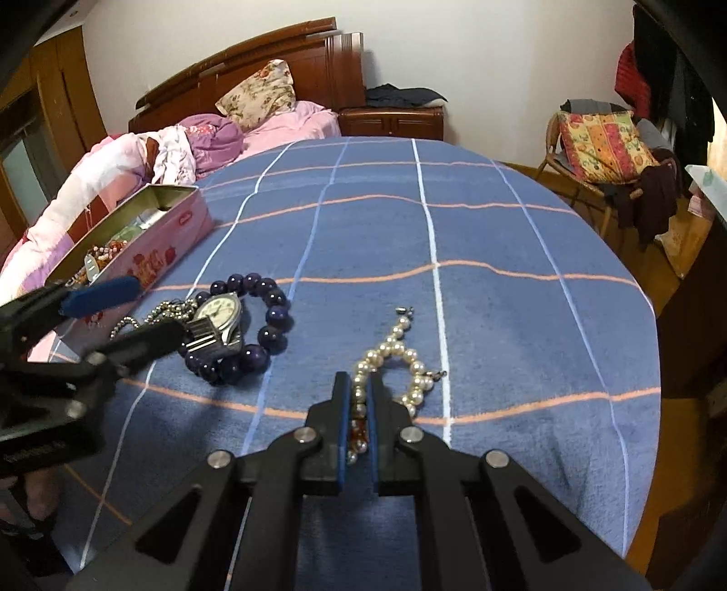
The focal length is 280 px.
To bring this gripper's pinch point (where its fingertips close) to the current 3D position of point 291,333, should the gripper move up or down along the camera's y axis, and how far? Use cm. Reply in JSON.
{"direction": "up", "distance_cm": 2.3}

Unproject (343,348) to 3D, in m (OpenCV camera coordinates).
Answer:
(-0.006, 0.020, 0.146)

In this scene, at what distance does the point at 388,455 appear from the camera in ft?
0.23

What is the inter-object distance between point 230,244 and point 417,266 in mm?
165

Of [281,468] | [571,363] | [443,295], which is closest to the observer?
[281,468]

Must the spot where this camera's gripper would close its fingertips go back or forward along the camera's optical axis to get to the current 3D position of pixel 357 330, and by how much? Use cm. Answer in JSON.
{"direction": "forward", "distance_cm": 2.3}

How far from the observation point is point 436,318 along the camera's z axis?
14.7 cm

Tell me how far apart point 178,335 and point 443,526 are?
127 millimetres

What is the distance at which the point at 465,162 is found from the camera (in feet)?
0.88

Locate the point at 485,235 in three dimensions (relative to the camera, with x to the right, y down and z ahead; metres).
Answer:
(0.097, -0.055, 0.184)

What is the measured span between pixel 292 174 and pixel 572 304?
0.30m

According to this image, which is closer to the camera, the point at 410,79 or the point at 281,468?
the point at 281,468

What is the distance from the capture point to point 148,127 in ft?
4.57

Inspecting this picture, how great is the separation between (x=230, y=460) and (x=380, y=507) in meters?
0.07

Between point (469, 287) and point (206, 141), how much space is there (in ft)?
3.51

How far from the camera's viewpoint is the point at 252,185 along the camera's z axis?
0.29 metres

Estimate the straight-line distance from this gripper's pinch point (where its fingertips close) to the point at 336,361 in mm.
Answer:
19

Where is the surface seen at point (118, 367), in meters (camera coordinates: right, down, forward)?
(-0.094, 0.023, 0.080)

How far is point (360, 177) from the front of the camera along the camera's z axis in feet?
0.88

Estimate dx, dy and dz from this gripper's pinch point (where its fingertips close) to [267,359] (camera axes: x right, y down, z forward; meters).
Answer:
(-0.049, -0.010, 0.019)

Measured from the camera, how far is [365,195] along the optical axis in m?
0.24

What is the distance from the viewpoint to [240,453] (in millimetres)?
113

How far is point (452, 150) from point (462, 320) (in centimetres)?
26.2

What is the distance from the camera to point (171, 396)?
138mm

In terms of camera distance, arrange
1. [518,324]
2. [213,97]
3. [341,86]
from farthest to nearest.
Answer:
[213,97] → [341,86] → [518,324]

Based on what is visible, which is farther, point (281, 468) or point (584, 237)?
point (584, 237)

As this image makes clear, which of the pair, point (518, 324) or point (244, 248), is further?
point (244, 248)
